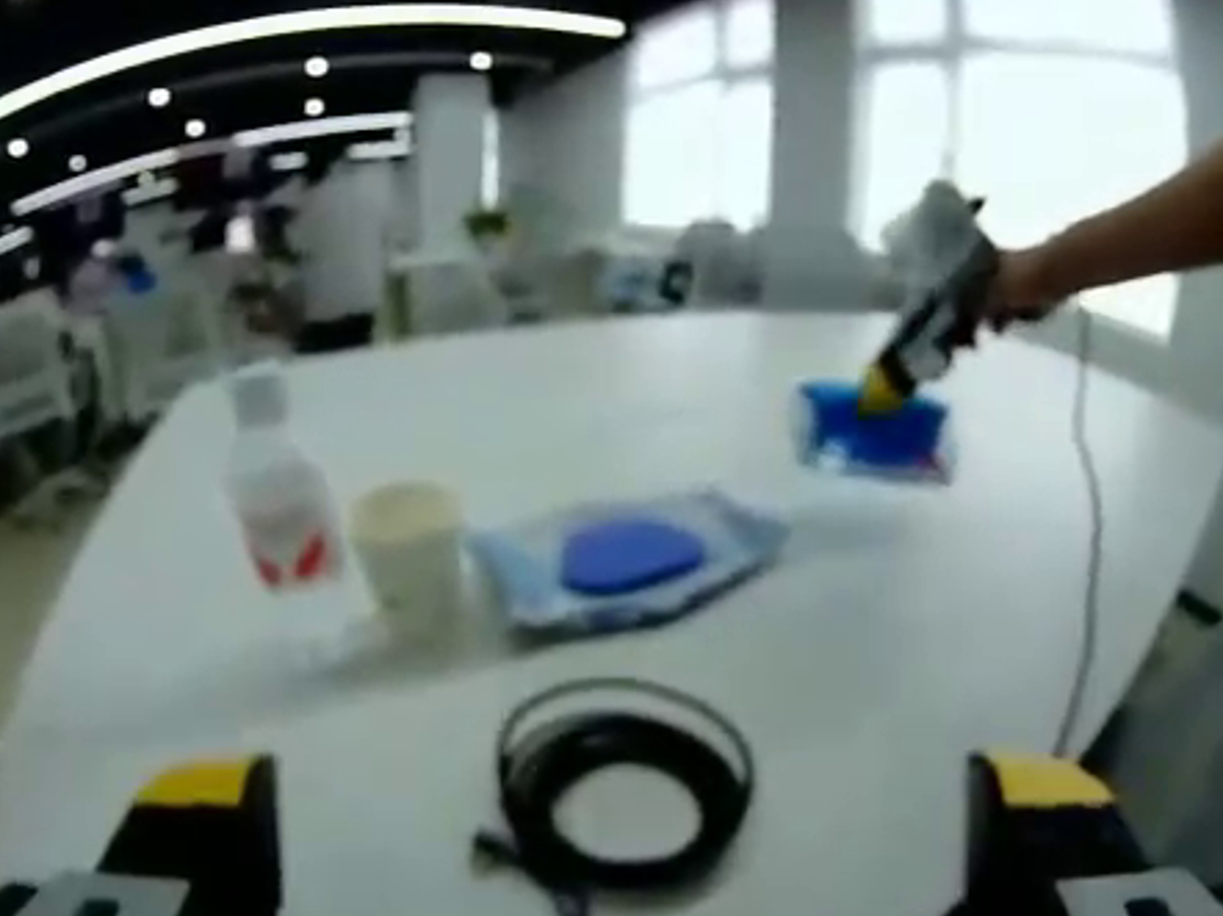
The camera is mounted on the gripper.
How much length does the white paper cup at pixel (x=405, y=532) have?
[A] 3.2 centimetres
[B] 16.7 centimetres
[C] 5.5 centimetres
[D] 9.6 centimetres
D
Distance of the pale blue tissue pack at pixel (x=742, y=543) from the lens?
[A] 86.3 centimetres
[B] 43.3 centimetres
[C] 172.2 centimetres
B
